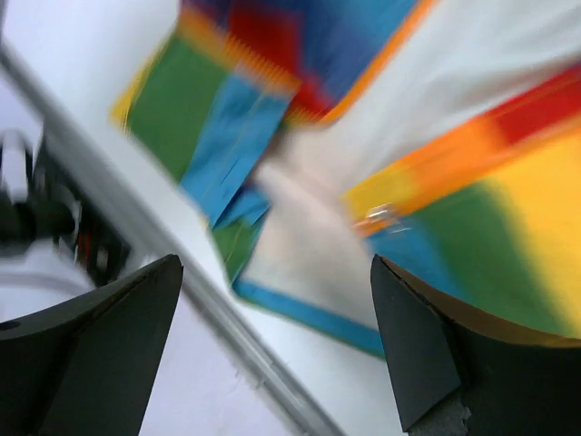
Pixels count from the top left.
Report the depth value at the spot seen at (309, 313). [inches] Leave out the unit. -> 12.3
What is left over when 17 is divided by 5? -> The remainder is 2.
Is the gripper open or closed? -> It is open.
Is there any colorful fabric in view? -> Yes, there is multicolored fabric lying on a white surface.
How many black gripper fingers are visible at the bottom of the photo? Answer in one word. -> Two
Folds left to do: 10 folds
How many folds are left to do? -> 10 folds
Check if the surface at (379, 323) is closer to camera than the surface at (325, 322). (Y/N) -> Y
